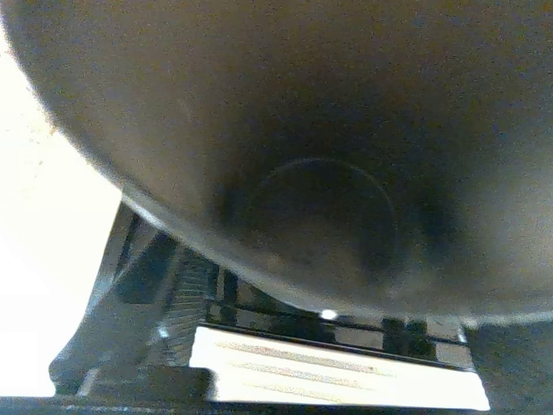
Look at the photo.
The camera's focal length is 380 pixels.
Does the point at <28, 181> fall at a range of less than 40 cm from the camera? Yes
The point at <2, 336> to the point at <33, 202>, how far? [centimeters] 7.0 cm
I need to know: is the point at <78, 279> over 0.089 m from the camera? Yes
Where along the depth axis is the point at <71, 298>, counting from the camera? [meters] 0.198 m
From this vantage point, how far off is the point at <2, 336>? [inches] 7.6 in
